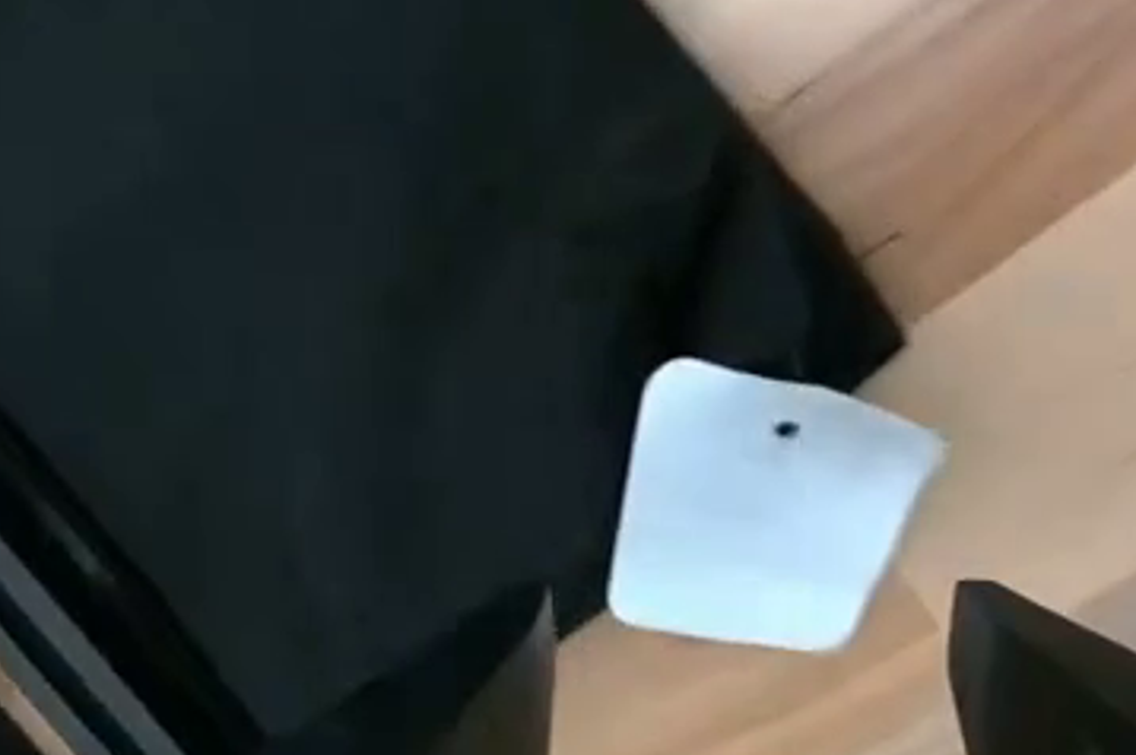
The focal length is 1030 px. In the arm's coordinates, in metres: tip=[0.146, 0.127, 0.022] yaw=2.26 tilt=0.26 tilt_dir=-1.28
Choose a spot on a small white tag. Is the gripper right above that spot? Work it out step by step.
Small white tag: pixel (763, 509)
Spot straight below the gripper: (797, 541)
Error right in the image ≈ -0.004 m
Error up in the image ≈ 0.005 m
Image right, in the arm's axes = (cos(yaw), sin(yaw)) = (cos(2.26), sin(2.26)) = (-0.636, 0.772)
Image up, in the arm's axes = (-sin(yaw), cos(yaw)) = (-0.772, -0.636)
Move = error right × image right + error up × image up = -0.004 × (-0.636, 0.772) + 0.005 × (-0.772, -0.636) = (-0.001, -0.006) m
Goal = tip + move = (0.146, 0.127) + (-0.001, -0.006) = (0.145, 0.121) m
Distance to move = √((-0.001)² + (-0.006)²) = 0.006 m
Lined up (within 0.02 m)? 0.006 < 0.02, so yes
